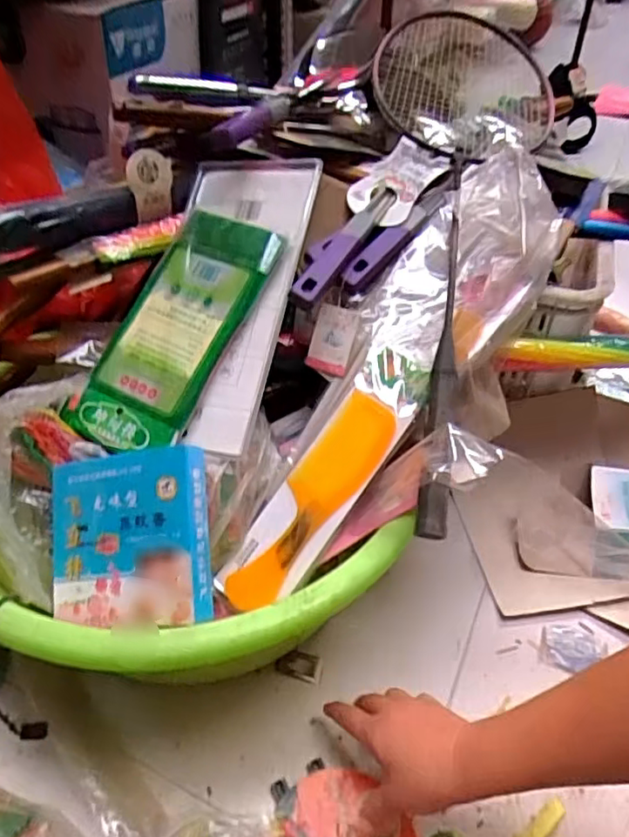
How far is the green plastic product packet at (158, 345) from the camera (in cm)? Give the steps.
Opposite edges: (251, 224), (104, 449)
Physical span: about 24.2 cm
Span in pixels = sqrt((251 - 104)^2 + (449 - 224)^2) = 269 px
Focal length: about 600 px
Depth = focal length * physical span / span in pixels = 600 * 24.2 / 269 = 54.0 cm
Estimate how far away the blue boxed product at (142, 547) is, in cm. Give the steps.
Opposite edges: (134, 450), (134, 626)
Physical span: about 14.0 cm
Span in pixels = 626 - 450 = 176 px
Depth = focal length * physical span / span in pixels = 600 * 14.0 / 176 = 47.7 cm
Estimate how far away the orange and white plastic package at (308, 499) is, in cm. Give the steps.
Opposite edges: (384, 403), (232, 608)
Physical span: about 21.8 cm
Span in pixels = sqrt((384 - 232)^2 + (608 - 403)^2) = 255 px
Depth = focal length * physical span / span in pixels = 600 * 21.8 / 255 = 51.3 cm
